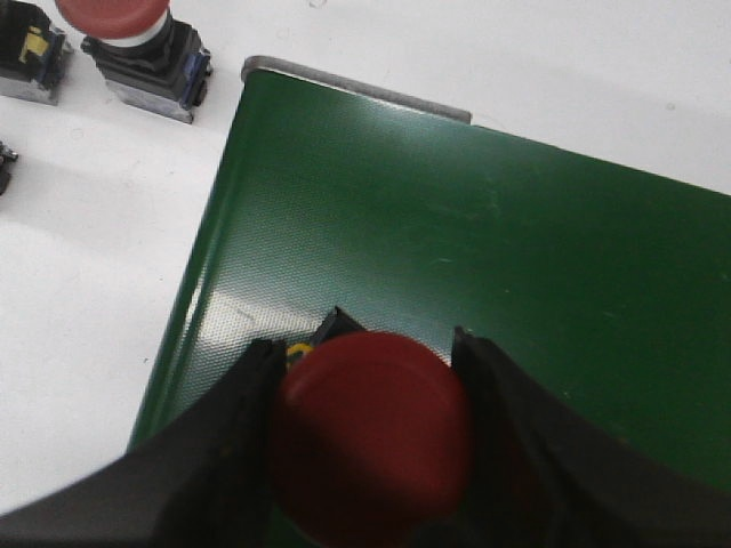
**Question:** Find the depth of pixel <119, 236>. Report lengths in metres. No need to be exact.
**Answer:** Approx. 0.25m

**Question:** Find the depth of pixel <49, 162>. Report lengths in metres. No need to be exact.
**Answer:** Approx. 0.25m

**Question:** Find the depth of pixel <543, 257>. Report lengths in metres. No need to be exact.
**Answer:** Approx. 0.19m

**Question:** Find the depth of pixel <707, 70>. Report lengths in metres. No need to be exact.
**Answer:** Approx. 0.29m

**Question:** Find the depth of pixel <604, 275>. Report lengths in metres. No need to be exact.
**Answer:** Approx. 0.19m

